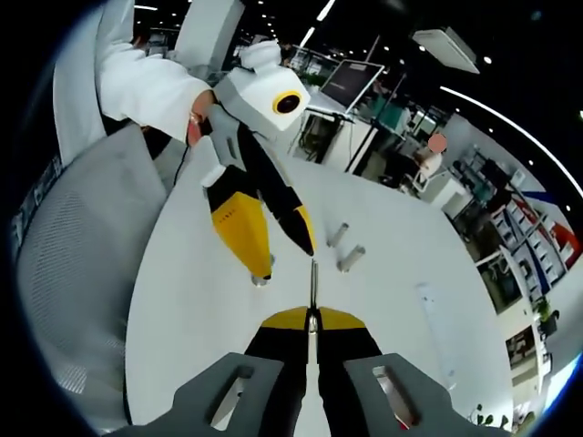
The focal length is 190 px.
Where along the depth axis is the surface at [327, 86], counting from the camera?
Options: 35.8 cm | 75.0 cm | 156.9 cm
75.0 cm
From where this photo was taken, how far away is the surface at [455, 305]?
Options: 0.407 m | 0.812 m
0.407 m
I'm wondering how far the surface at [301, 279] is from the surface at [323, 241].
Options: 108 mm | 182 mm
108 mm
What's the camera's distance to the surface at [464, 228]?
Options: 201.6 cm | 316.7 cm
316.7 cm
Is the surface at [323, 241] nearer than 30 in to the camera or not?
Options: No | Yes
Yes
